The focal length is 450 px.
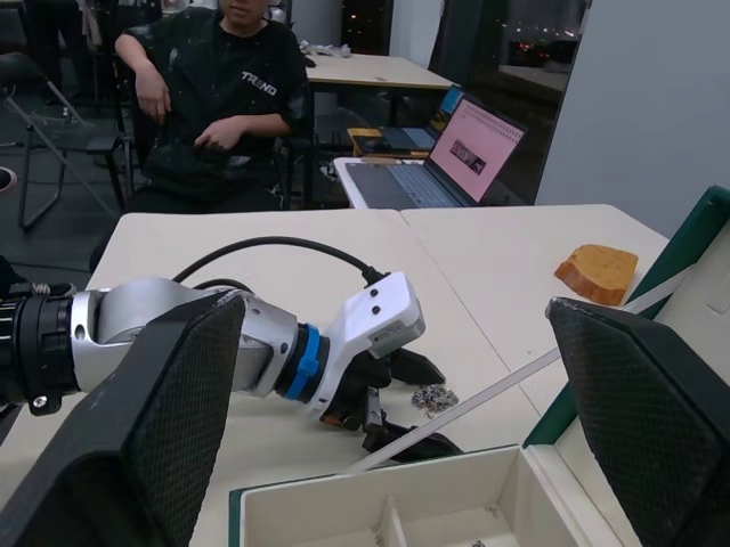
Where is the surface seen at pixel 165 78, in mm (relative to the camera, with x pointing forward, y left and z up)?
(1266, 564, 557)

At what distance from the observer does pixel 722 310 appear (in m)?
0.194

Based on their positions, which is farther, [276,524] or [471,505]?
[471,505]

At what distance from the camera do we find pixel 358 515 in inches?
10.03

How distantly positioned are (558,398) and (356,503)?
0.416ft

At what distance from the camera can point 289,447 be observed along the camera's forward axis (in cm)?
31.1

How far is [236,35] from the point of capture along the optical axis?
1.287 metres

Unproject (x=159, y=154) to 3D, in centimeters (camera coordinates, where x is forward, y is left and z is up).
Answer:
(126.7, 58.2, 33.8)

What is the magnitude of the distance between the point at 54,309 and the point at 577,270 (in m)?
0.506

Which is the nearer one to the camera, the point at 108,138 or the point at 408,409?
the point at 408,409

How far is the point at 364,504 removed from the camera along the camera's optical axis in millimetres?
250

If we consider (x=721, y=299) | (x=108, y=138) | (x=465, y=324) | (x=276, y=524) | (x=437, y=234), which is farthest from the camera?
(x=108, y=138)

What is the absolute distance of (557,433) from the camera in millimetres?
260

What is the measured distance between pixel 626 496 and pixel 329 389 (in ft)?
0.737

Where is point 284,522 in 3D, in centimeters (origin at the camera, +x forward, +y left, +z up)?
(24.0, 4.3, -13.5)

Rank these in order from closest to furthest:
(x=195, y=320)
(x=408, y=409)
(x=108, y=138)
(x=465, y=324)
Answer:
(x=195, y=320) → (x=408, y=409) → (x=465, y=324) → (x=108, y=138)

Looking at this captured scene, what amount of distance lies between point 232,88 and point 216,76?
53 millimetres

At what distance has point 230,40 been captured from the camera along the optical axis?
4.203ft

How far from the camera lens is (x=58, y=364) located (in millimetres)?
230

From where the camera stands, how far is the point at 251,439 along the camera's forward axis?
0.315 meters

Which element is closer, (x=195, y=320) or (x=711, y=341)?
(x=195, y=320)

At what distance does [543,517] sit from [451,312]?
0.801ft
